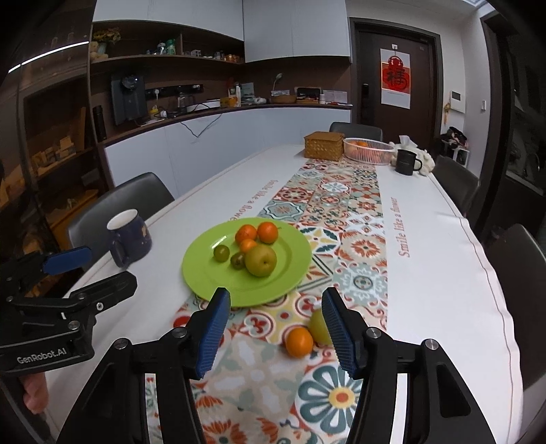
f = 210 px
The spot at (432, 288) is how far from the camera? 27.8 centimetres
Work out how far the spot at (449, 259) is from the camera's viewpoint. 32.8 centimetres
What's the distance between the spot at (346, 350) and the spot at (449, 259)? 42.0 centimetres
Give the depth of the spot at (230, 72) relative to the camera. 180.9 centimetres
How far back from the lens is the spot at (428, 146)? 173.5 centimetres
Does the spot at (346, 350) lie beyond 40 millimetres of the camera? yes
